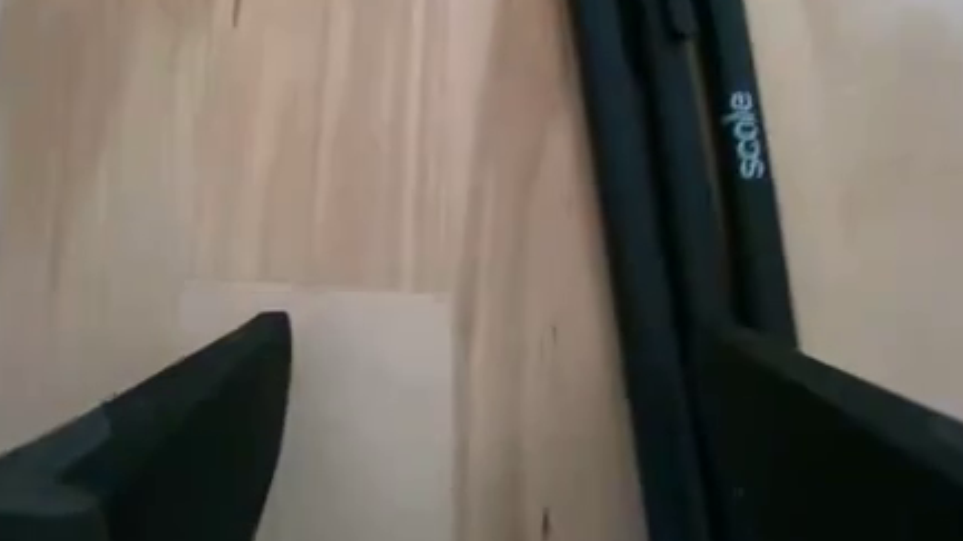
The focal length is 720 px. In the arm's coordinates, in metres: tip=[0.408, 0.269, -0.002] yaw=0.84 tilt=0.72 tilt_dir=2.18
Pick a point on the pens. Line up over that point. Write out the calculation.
Pens: at (679, 210)
Where the gripper would land: (484, 364)
Offset right in the picture ≈ 0.036 m
Offset up in the picture ≈ 0.028 m
Picture right, in the arm's axes = (cos(yaw), sin(yaw)) = (cos(0.84), sin(0.84)) = (0.667, 0.745)
Picture up, in the arm's axes = (-sin(yaw), cos(yaw)) = (-0.745, 0.667)
Move = offset right × picture right + offset up × picture up = 0.036 × (0.667, 0.745) + 0.028 × (-0.745, 0.667) = (0.003, 0.045) m
Goal = tip + move = (0.408, 0.269) + (0.003, 0.045) = (0.411, 0.314) m
Distance to move = √(0.003² + 0.045²) = 0.045 m
Lined up already (within 0.02 m)? 0.045 ≥ 0.02, so no
